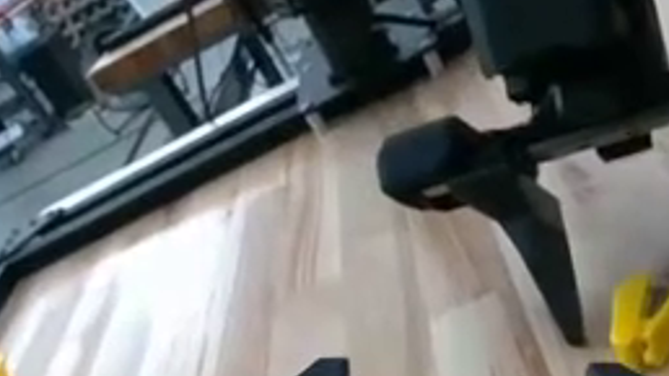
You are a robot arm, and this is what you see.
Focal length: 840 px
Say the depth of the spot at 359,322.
432 millimetres

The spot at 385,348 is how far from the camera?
398 millimetres

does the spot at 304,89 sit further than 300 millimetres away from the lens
yes

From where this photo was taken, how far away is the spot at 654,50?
299 millimetres

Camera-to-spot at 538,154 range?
341 millimetres

